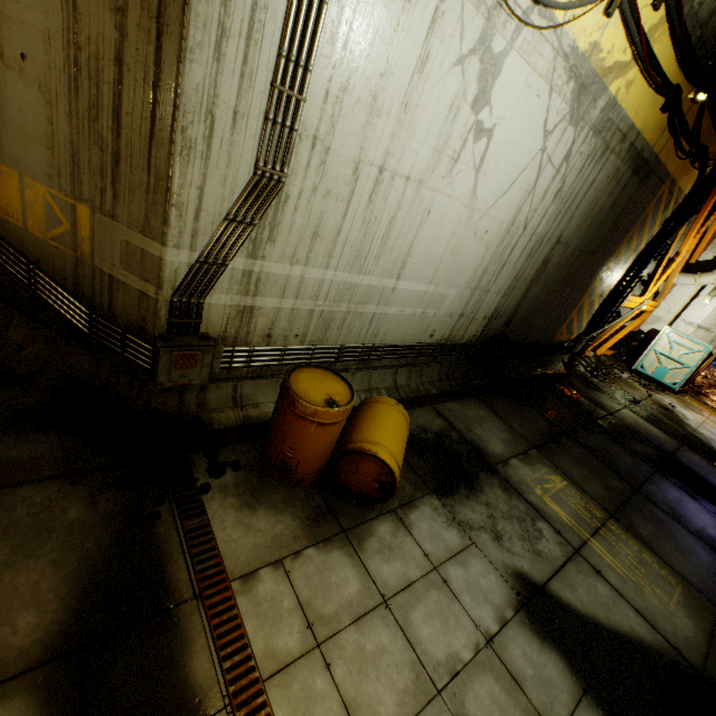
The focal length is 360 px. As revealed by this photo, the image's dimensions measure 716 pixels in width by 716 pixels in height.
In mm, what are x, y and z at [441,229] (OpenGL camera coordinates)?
(1175, 1806, -5047)

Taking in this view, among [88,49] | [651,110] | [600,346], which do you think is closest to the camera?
[88,49]

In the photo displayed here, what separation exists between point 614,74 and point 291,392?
636cm

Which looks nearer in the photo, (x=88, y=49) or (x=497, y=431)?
(x=88, y=49)

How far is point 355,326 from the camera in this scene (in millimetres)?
5246

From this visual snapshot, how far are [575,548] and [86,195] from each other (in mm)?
7011

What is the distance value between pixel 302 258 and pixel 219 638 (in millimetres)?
3557

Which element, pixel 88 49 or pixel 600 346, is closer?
pixel 88 49

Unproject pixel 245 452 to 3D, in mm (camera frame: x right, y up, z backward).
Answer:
(-1334, -1121, -4246)

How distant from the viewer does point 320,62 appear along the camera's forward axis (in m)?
3.05

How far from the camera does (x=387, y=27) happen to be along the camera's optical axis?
125 inches

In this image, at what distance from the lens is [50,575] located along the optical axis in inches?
105

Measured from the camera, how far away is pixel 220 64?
8.87 feet

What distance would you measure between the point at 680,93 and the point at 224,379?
28.9 feet

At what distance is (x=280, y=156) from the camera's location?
3279 mm

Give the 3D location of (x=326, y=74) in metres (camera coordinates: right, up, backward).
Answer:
(-0.28, 2.48, -3.13)

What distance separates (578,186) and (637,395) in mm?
8868

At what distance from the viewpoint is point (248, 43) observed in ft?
8.93

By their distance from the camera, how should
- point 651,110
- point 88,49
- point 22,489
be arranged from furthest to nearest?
point 651,110, point 22,489, point 88,49

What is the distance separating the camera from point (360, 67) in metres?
3.25

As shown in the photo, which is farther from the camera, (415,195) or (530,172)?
(530,172)

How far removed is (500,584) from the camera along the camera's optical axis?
13.1 ft

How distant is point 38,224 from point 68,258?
0.44 meters
